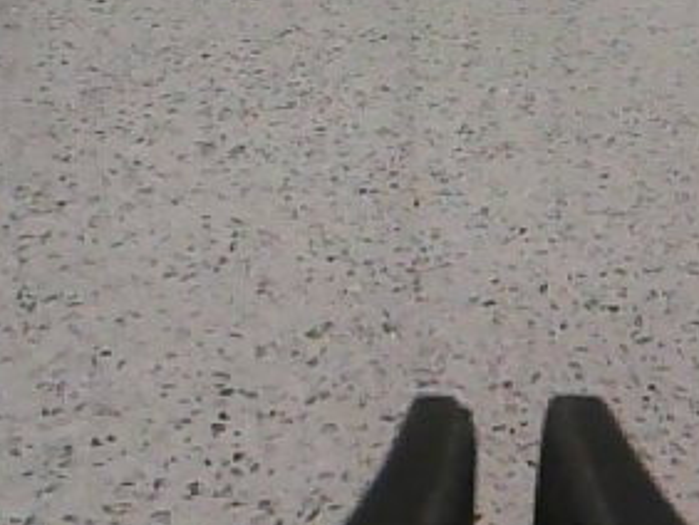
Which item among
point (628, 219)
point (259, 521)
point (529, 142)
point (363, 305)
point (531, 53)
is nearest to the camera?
point (259, 521)

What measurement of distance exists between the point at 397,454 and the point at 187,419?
0.419 feet

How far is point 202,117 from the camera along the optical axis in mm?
314

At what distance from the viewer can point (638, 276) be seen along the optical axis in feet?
0.846

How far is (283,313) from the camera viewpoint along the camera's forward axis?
0.814 ft

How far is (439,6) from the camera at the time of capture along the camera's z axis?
0.376 m

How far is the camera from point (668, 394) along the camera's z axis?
226 mm

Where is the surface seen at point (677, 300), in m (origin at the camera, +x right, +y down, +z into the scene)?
(0.068, 0.008, 0.250)

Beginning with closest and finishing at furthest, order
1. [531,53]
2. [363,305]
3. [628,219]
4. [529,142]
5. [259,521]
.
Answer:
1. [259,521]
2. [363,305]
3. [628,219]
4. [529,142]
5. [531,53]

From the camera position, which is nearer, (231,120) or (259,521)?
(259,521)

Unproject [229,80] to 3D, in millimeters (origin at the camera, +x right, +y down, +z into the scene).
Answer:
(-32, -49, 332)

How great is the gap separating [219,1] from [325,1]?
32 millimetres

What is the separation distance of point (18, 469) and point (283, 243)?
76 mm

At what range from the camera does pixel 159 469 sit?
0.700 feet

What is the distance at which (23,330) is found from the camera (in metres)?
0.244

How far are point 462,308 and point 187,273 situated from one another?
0.187 ft

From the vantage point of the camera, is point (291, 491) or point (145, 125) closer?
point (291, 491)

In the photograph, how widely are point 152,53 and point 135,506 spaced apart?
0.556 ft

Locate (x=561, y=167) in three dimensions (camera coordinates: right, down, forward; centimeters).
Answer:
(5.2, -2.3, 29.5)

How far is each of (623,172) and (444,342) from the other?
0.081 m

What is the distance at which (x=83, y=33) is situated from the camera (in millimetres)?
354

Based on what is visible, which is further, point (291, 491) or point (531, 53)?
point (531, 53)

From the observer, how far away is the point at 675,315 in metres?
0.247
